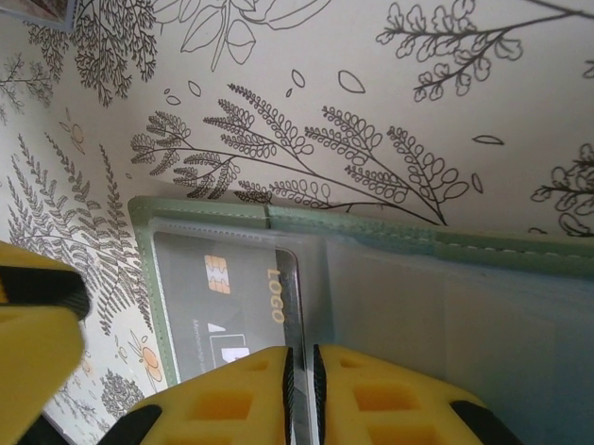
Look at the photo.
For this image, determine the depth of pixel 267,315.
A. 0.05 meters
B. 0.03 meters
C. 0.02 meters
D. 0.10 meters
D

What distance is pixel 257,200 from the camera at?
A. 0.10 meters
B. 0.05 meters
A

Going by depth from the camera, is pixel 357,292 the nearer one relative to the dark credit card at 231,299?
A. Yes
B. No
A

Give me the range from the camera to pixel 571,337.
A. 0.27 meters
B. 0.06 meters
C. 0.03 meters
D. 0.13 meters
B

Less than 0.035 meters from the camera: is that where pixel 568,288 is?
A. No
B. Yes
A

